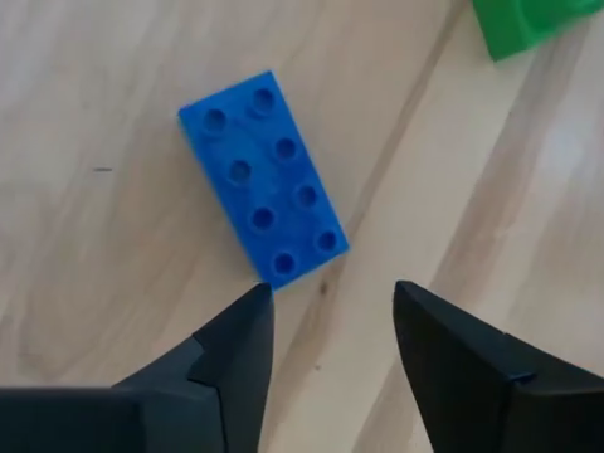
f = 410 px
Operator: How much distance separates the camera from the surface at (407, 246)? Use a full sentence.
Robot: The range from the camera to the surface at (407, 246) is 17.5cm.
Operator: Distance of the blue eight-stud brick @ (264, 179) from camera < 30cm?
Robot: yes
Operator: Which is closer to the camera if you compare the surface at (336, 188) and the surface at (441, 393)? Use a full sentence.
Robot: Comparing the surface at (336, 188) with the surface at (441, 393), the nearer to the camera is the surface at (441, 393).
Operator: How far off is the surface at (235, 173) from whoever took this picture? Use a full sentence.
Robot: The depth at the surface at (235, 173) is 12.5cm.
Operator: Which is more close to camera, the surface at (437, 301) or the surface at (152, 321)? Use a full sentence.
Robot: Of the surface at (437, 301) and the surface at (152, 321), nearest the camera position is the surface at (437, 301).
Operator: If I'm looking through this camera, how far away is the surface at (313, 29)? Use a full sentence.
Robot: Looking through the camera, the surface at (313, 29) is about 15.0cm away.
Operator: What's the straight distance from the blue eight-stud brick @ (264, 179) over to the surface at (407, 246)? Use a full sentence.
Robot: The surface at (407, 246) lies at a distance from the blue eight-stud brick @ (264, 179) of about 7.7cm.
